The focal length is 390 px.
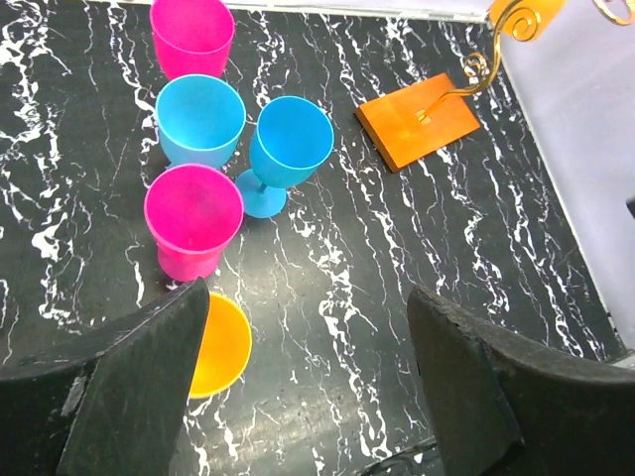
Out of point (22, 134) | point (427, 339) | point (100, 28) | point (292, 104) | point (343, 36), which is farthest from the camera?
point (343, 36)

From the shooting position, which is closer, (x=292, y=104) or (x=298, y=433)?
(x=292, y=104)

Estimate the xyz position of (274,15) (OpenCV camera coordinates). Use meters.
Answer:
(-0.060, -0.375, 0.642)

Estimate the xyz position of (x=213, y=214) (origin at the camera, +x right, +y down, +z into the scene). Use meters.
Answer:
(-0.101, -0.027, 0.407)

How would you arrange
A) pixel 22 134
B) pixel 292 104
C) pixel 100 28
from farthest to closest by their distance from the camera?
pixel 100 28 → pixel 22 134 → pixel 292 104

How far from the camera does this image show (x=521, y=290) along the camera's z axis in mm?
648

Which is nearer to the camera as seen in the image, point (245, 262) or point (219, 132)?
point (219, 132)

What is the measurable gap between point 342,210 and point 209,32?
288 mm

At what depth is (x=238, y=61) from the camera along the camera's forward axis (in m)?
0.594

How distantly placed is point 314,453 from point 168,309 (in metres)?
0.434

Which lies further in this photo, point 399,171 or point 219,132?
point 399,171

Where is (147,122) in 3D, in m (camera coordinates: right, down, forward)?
(-0.219, -0.159, 0.520)

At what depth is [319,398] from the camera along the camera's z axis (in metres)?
0.492

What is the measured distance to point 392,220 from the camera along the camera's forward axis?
60.3 centimetres

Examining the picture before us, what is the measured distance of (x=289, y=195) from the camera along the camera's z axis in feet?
1.829

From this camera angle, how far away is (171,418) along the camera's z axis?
0.114 meters

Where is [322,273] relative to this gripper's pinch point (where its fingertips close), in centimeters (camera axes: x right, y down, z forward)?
(1.9, 2.6, 39.2)

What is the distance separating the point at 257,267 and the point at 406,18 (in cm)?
58.0

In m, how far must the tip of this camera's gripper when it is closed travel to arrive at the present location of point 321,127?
0.304

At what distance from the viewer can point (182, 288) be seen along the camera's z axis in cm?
13.5

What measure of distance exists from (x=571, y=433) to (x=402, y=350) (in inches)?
20.26

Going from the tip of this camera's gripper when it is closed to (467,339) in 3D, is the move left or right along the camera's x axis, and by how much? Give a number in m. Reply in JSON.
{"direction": "right", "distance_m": 0.039}

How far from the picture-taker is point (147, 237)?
478 mm

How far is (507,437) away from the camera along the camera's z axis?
74 mm

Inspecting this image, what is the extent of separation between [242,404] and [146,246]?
0.223m

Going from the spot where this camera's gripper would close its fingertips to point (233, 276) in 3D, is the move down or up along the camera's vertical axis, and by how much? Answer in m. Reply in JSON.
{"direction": "down", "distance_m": 0.026}

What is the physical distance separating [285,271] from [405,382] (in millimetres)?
226
